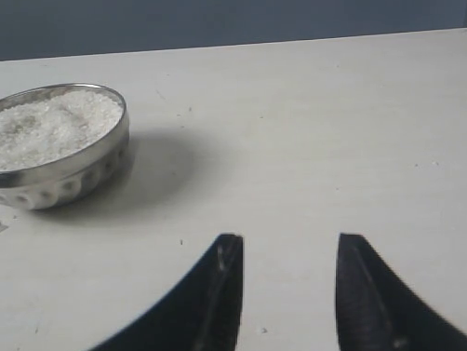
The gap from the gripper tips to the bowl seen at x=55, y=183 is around 29.5 centimeters.
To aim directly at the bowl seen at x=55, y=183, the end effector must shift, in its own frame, down.
